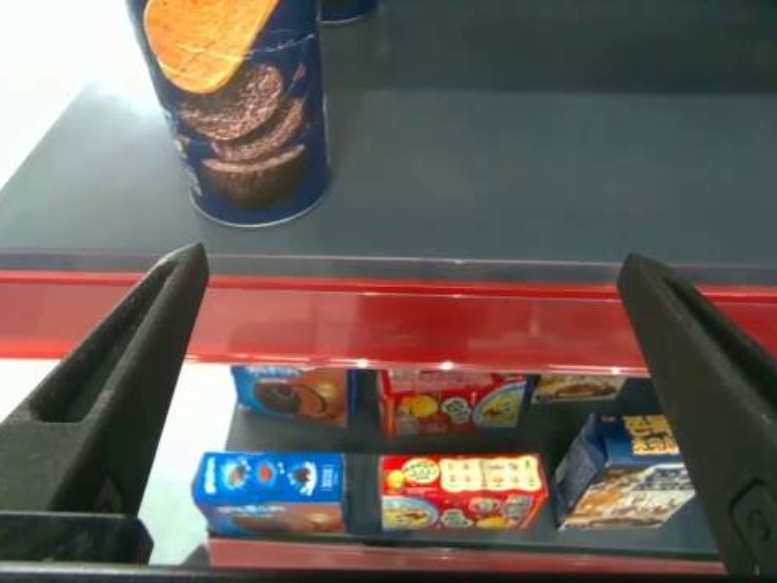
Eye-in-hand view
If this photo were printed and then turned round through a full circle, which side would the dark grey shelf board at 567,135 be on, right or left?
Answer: Right
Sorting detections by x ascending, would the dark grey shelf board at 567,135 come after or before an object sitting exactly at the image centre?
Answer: After
